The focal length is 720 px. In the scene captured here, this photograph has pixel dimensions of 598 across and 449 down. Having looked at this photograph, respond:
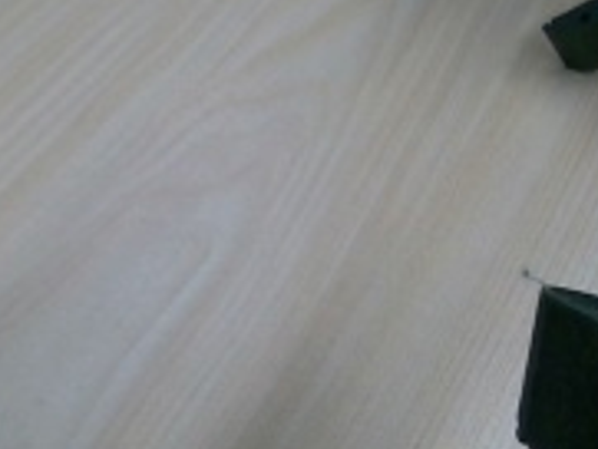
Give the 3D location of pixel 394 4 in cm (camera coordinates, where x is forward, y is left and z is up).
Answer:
(26.1, -3.1, 7.5)

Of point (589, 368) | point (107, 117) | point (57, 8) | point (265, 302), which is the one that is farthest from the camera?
point (57, 8)

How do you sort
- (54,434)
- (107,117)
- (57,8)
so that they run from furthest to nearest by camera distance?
(57,8)
(107,117)
(54,434)

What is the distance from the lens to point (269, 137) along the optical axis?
22.2 centimetres

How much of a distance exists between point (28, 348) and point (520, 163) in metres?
0.152

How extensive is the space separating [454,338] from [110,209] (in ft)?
0.326

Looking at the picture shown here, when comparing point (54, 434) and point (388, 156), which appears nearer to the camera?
point (54, 434)

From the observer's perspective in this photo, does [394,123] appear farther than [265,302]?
Yes

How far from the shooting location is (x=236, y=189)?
209 mm

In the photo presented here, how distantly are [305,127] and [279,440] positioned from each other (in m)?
0.098

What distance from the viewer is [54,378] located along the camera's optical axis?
0.171 m

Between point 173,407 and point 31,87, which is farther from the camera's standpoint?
point 31,87

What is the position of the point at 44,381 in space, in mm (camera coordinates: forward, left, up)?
(170, 64, -39)

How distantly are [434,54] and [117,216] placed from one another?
0.119 metres

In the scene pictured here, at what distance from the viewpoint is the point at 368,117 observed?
0.231m

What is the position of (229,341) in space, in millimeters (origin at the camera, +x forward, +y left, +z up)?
(184, 18, -30)

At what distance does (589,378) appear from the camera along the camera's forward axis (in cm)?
8.7

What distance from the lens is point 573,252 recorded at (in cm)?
21.3

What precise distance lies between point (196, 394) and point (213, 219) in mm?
52

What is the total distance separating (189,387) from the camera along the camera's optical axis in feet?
0.575

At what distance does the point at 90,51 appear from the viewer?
0.760ft

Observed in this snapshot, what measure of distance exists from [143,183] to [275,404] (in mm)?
75

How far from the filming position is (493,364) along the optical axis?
0.191 meters
